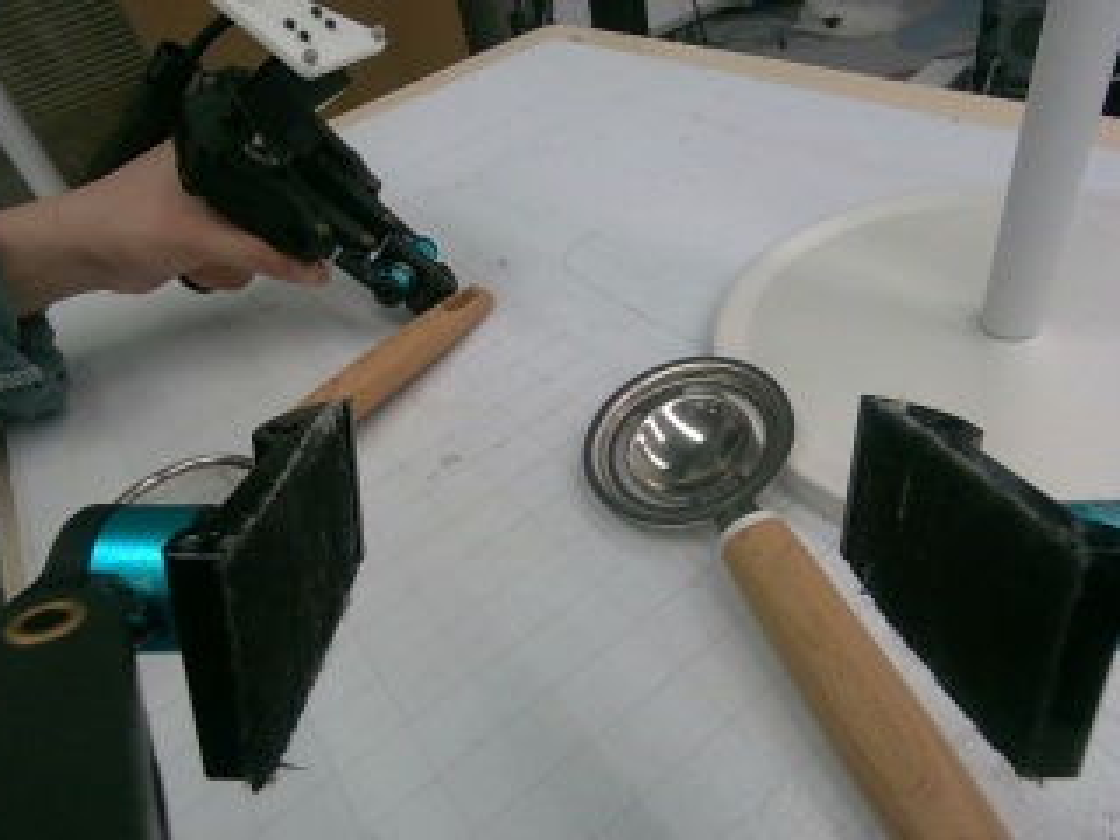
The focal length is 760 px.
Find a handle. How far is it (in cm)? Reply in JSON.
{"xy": [925, 796], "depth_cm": 16.4}
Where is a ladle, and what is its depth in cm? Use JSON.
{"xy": [691, 428], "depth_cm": 26.8}
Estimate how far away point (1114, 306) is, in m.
0.266
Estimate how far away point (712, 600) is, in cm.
22.9
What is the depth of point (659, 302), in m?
0.347
